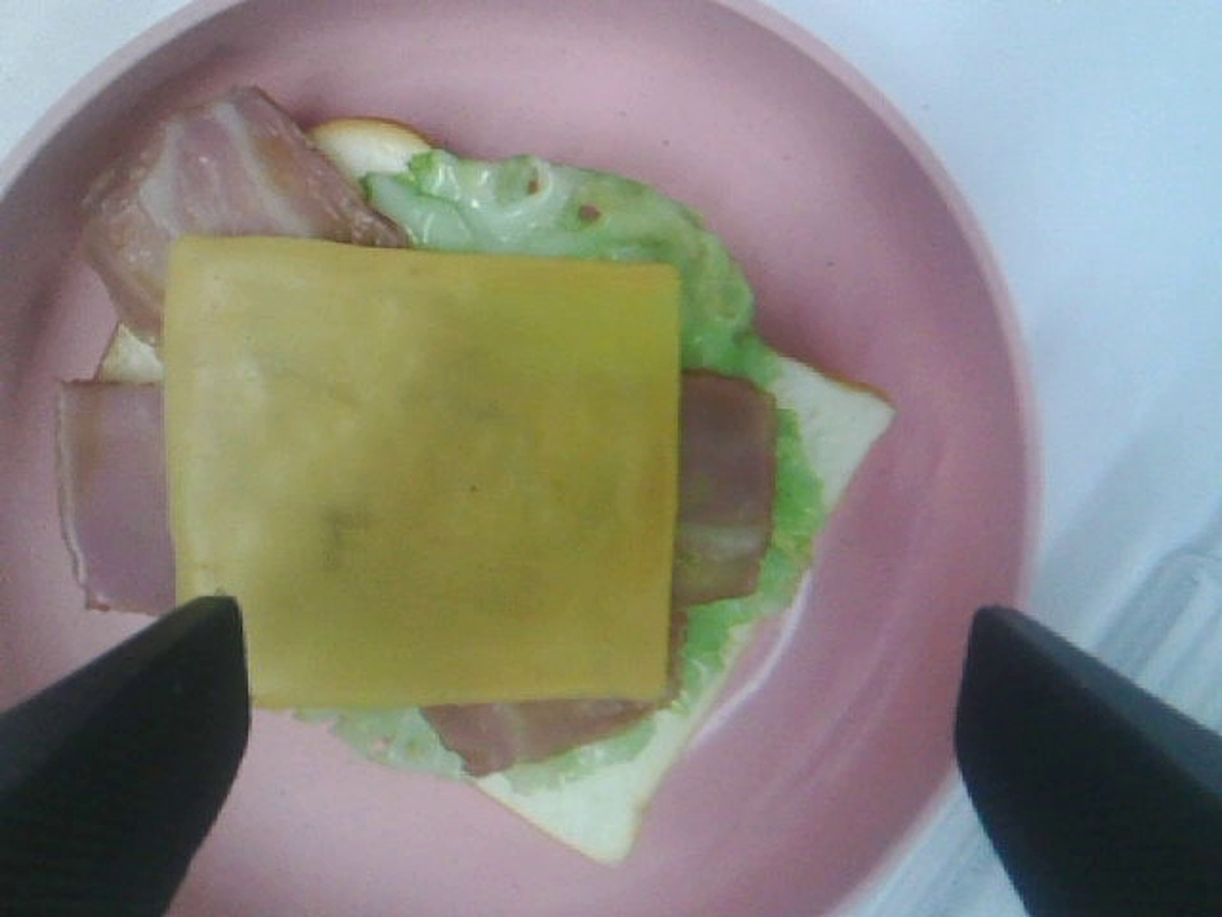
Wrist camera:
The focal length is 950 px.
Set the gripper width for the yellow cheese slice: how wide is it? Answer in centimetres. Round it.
About 8 cm
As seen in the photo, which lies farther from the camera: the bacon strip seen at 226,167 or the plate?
The plate
